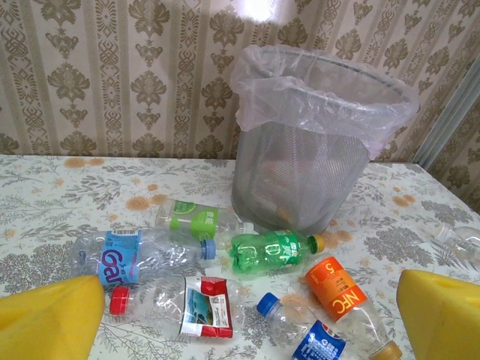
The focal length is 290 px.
**Question:** From the camera's angle, does the orange NFC bottle at pixel column 340, row 296 head right if it's pushed at the pale green label at pixel column 192, row 217?
**Answer:** no

**Question:** If a vertical line through the gripper splits the frame and I delete the piece holding the pale green label at pixel column 192, row 217, is it the right or left piece that gets deleted?
**Answer:** left

**Question:** If this photo were turned upside down, which would then appear higher in it: the orange NFC bottle at pixel column 340, row 296 or the pale green label at pixel column 192, row 217?
**Answer:** the orange NFC bottle

